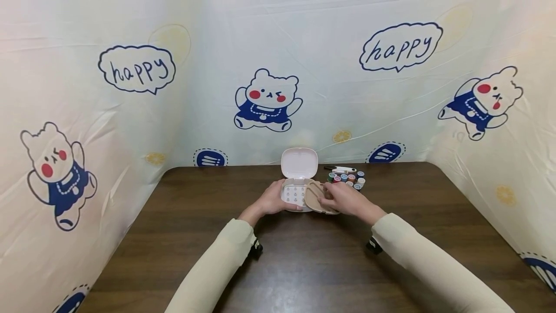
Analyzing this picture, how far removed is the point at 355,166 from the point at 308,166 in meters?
0.249

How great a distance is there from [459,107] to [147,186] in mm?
1049

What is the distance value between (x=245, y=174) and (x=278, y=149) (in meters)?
0.162

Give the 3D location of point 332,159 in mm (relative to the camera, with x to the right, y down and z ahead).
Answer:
(170, 12, 742)

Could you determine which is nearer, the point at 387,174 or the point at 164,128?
the point at 164,128

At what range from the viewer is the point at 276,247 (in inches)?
20.43

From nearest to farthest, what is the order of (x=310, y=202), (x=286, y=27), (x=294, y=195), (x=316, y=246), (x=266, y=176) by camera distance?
(x=286, y=27) → (x=316, y=246) → (x=310, y=202) → (x=294, y=195) → (x=266, y=176)

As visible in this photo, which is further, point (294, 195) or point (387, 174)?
point (387, 174)

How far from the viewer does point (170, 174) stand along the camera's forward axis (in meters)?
0.777

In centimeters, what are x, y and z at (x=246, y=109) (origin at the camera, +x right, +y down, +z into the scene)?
(-11.3, -15.0, 59.3)

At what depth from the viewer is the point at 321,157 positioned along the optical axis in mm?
729

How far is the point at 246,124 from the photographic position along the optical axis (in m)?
0.633

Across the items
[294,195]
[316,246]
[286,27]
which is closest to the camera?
[286,27]

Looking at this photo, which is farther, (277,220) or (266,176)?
(266,176)

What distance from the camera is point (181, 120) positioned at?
61.2 centimetres

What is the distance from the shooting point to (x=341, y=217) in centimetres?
59.2

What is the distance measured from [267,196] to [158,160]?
1.315ft

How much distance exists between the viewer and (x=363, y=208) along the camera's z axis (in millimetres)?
473

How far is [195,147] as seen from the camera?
71.6cm

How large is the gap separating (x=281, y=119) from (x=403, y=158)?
0.498 meters

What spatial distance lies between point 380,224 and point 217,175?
1.864 feet

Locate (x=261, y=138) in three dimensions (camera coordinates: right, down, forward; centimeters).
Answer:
(-8.1, -6.4, 67.6)

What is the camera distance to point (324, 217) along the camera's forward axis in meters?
0.591
